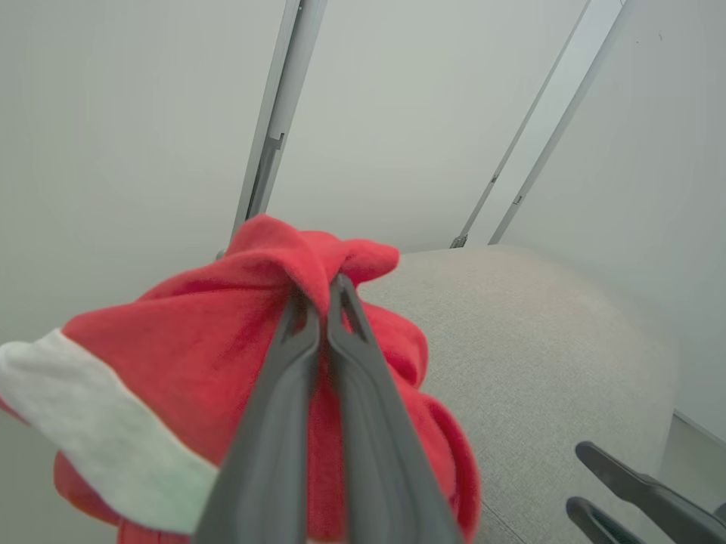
Operator: Work out which of the grey seat located at (530,341) and the spot at (460,279) is closer to the camera.
Options: the grey seat located at (530,341) | the spot at (460,279)
Robot: the grey seat located at (530,341)
Operator: I'd like the distance from the camera to the spot at (673,210).
Options: 10.7 inches | 22.5 inches | 5.0 inches | 47.6 inches
Robot: 47.6 inches
Operator: Does the spot at (160,271) sit beyond the 70 inches mark from the camera?
Options: No | Yes
Robot: No
Operator: How far back is the spot at (476,202) relative to the spot at (81,298), as seen by the camera?
Options: 23.8 inches | 37.7 inches
Robot: 37.7 inches
Operator: Judging from the image, how far is the grey seat located at (530,341) from the spot at (160,271)?
Options: 26.4 inches | 53.6 inches
Robot: 26.4 inches
